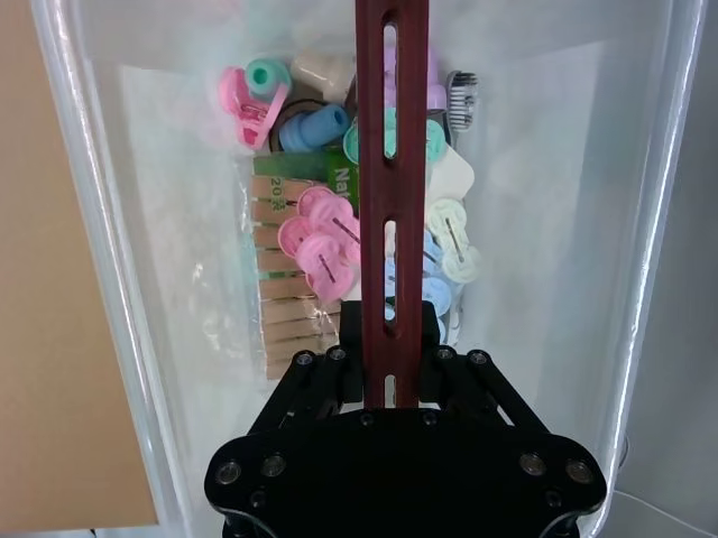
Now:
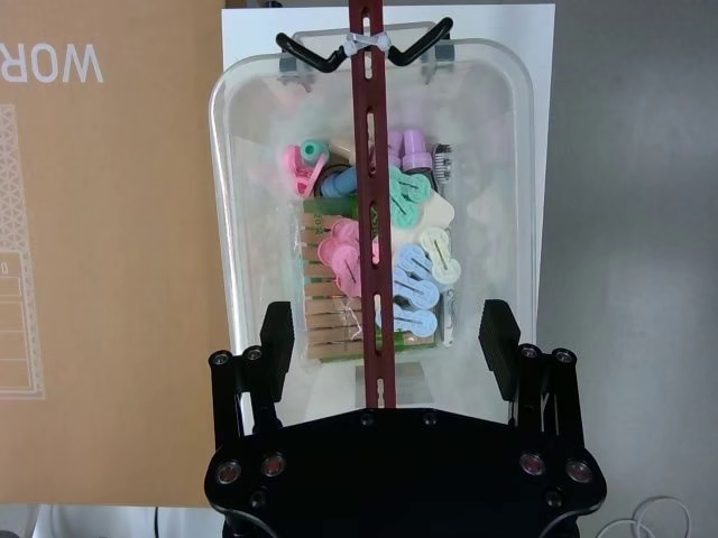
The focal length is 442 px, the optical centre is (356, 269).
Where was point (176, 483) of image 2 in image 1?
[106, 505]
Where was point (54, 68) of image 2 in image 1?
out of view
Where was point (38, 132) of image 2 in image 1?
out of view
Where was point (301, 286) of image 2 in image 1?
[254, 283]
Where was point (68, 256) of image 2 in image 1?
out of view
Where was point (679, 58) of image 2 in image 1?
out of view
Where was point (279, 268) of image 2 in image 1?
[221, 256]
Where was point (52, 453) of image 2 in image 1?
out of view
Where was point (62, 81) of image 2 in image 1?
out of view
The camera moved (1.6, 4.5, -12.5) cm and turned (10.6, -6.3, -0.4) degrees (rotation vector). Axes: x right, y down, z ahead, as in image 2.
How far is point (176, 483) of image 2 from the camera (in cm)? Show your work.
In image 1: (106, 505)
Lens distortion: small
Without the rotation = (106, 505) rotated by (-10.6, 6.3, 0.4) degrees = (139, 603)
Parallax in y = 603 − 483 = 120 px
Pixels from centre = 603 − 269 = 334 px
Depth = (focal length × move down − pixels from centre × move ahead) / parallax = (442 × 4.5 − 334 × (-12.5)) / 120 = (1989 − (-4175)) / 120 = 6164 / 120 = 51.4 cm
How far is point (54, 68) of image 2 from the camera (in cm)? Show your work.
In image 1: out of view, so can't triangulate
Depth ≈ 44.8 cm
